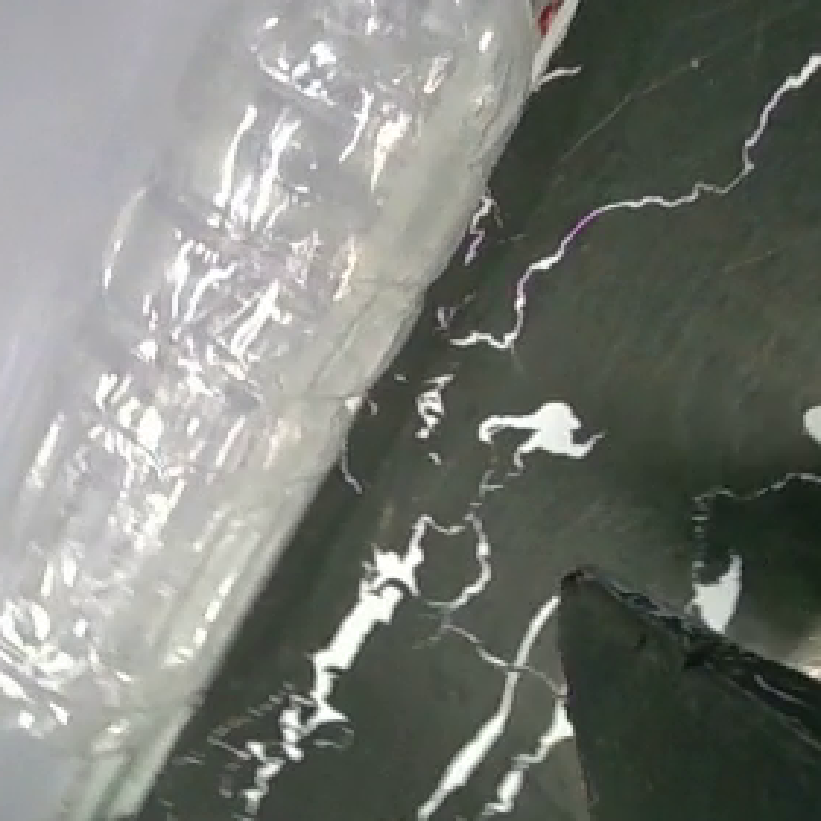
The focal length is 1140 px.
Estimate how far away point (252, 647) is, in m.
0.262
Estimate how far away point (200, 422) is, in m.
0.220
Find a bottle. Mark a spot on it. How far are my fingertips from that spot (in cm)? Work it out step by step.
Where the fingertips would meet: at (237, 585), depth ≈ 14.9 cm
Bottle: at (354, 83), depth ≈ 19.7 cm
Forward = object depth − fingertip depth = 19.7 − 14.9 = 4.8 cm
Right of the fingertips ≈ 2.0 cm
Down from the fingertips ≈ -8.1 cm
Total distance = √(forward² + right² + down²) = √(4.8² + 2.0² + (-8.1)²) = 9.6 cm
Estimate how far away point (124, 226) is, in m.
0.226
